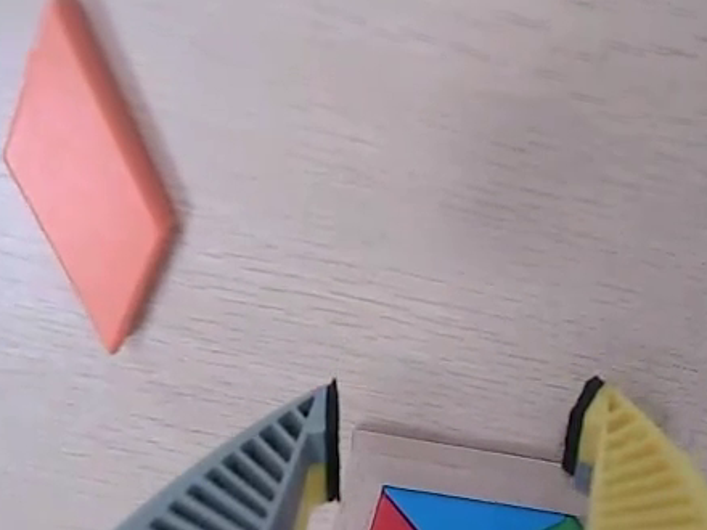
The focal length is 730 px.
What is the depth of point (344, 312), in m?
0.17
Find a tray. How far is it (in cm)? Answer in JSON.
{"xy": [452, 466], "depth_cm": 18.5}
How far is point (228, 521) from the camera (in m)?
0.09
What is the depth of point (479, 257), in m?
0.16
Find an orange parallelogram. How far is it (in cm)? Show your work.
Position in the image: (89, 196)
Edge pixels: (26, 200), (145, 144)
Apparent size = √((145 - 26)² + (200 - 144)²) = 132 px
Real size ≈ 2.7 cm
Depth = focal length × real size / apparent size = 730 × 2.7 / 132 = 14.9 cm
